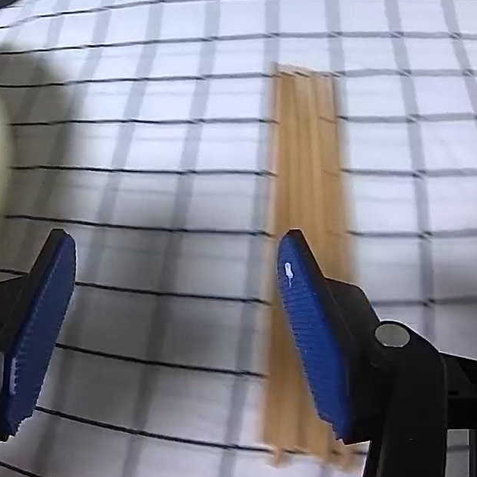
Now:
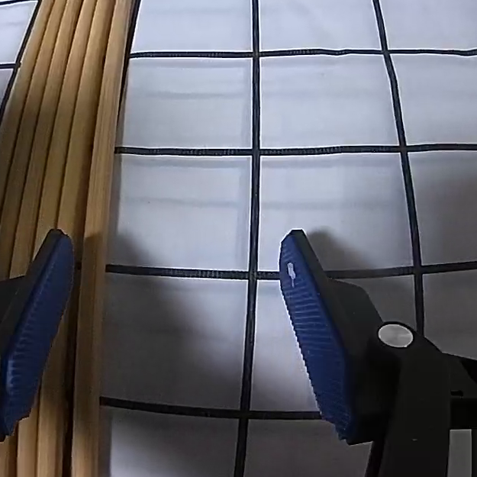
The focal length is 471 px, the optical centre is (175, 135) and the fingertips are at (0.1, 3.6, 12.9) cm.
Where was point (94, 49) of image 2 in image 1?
[320, 165]
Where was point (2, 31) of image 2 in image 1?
[241, 145]
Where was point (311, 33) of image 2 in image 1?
[449, 159]
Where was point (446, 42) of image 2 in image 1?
out of view
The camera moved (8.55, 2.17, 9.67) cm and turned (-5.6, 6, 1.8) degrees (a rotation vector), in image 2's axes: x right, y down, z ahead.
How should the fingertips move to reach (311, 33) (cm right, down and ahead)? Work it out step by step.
In image 1: (449, 159)
Lens distortion: too large to triangulate
Estimated depth ≈ 16.1 cm
Right of the camera ≈ 4.9 cm
Down from the camera ≈ -3.7 cm
Offset = (right, down, depth) - fingertips = (4.9, -3.7, 16.1) - (0.1, 3.6, 12.9) = (4.8, -7.3, 3.2) cm
Between the fingers? no
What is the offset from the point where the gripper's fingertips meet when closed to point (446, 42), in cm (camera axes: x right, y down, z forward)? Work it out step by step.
In image 1: out of view, so can't triangulate
Estimated depth ≈ 14.7 cm
Right of the camera ≈ 9.8 cm
Down from the camera ≈ -3.4 cm
Offset = (right, down, depth) - fingertips = (9.8, -3.4, 14.7) - (0.1, 3.6, 12.9) = (9.7, -7.0, 1.8) cm
Between the fingers? no
